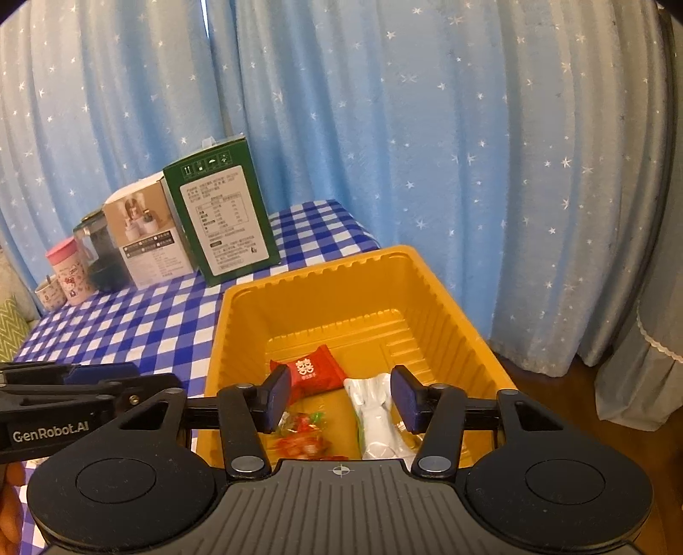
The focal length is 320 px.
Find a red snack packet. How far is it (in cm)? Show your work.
Pixel: (312, 369)
Edge pixels: (302, 356), (315, 394)
Size in pixels = sqrt((315 - 302)^2 + (394 - 356)^2) = 40 px
Physical size: about 3.6 cm
Depth = focal length * physical size / size in pixels = 320 * 3.6 / 40 = 28.8 cm
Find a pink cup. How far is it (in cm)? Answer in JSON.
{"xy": [71, 269], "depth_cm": 51.3}
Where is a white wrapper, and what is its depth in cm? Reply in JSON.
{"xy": [376, 421], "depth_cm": 22.4}
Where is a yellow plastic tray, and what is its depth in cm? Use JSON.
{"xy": [448, 308], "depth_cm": 25.2}
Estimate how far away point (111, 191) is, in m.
0.699
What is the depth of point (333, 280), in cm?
34.2
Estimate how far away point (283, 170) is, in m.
0.679
